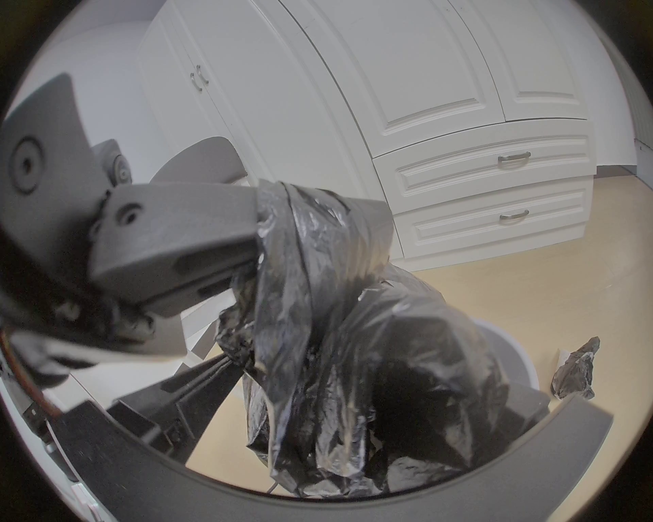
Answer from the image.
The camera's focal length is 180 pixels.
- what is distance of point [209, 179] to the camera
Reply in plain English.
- Depth: 49.7 centimetres.
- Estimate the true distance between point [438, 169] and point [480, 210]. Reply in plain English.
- It's about 19.3 centimetres.
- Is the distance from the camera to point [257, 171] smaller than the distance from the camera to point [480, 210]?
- no
